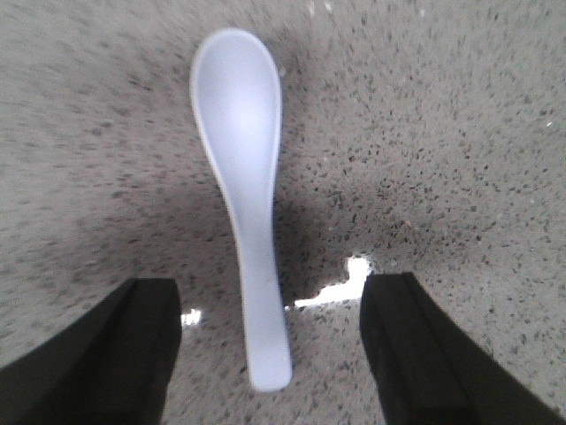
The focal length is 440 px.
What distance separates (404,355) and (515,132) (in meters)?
0.176

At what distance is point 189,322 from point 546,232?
17.9cm

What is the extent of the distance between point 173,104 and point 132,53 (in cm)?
3.1

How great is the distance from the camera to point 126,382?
7.4cm

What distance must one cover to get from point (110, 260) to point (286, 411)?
0.108m

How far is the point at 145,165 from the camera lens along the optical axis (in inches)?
8.10

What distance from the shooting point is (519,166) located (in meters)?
0.218

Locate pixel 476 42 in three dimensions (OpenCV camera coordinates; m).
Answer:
(0.101, -0.075, 0.218)

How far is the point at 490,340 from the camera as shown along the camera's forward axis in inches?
8.43

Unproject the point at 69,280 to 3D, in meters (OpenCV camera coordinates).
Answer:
(-0.093, 0.040, 0.202)

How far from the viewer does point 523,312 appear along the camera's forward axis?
216mm

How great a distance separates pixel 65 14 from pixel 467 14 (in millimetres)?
194

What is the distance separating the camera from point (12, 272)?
7.88 inches

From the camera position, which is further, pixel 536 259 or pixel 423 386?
pixel 536 259

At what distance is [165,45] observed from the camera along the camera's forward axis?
209mm

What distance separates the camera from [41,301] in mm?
201

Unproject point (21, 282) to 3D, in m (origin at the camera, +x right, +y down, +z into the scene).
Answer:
(-0.114, 0.040, 0.200)

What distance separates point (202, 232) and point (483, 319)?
0.467ft

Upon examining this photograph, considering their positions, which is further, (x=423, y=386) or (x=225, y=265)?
(x=225, y=265)

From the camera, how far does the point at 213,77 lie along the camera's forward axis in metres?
0.192
